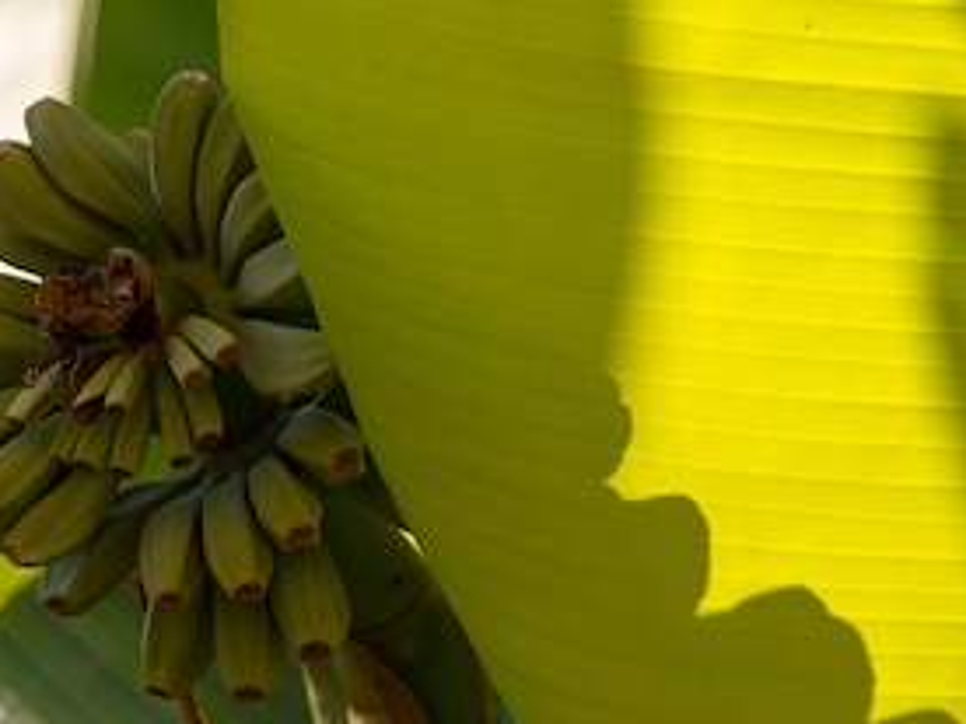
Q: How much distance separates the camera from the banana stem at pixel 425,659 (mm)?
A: 2215 mm
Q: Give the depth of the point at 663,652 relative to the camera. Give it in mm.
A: 2133 mm
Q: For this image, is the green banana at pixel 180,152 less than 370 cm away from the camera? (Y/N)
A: Y
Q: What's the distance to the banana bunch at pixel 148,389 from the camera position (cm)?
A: 216.4 cm
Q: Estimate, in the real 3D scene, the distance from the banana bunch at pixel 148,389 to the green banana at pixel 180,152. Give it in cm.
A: 15.6 cm
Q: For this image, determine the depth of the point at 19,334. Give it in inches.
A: 88.2 in
